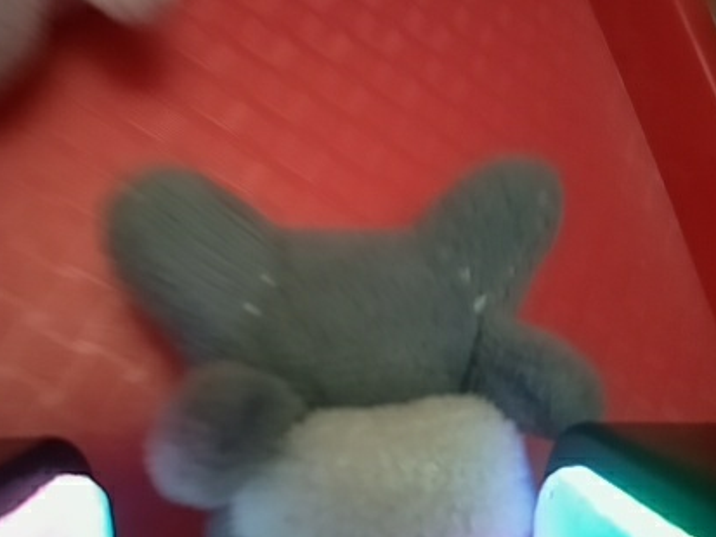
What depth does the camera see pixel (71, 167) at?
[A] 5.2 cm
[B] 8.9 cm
[B]

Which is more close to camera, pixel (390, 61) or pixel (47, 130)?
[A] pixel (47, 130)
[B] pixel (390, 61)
[A]

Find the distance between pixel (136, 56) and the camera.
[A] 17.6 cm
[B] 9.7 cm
[B]

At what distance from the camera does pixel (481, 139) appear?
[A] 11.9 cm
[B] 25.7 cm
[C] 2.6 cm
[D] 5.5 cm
[A]

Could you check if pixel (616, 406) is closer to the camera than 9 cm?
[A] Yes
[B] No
[B]

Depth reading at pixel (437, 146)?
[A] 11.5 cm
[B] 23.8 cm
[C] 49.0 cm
[A]

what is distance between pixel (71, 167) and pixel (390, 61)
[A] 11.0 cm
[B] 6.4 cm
[B]

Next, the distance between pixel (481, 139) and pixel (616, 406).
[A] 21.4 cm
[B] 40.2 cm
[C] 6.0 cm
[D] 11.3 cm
[C]

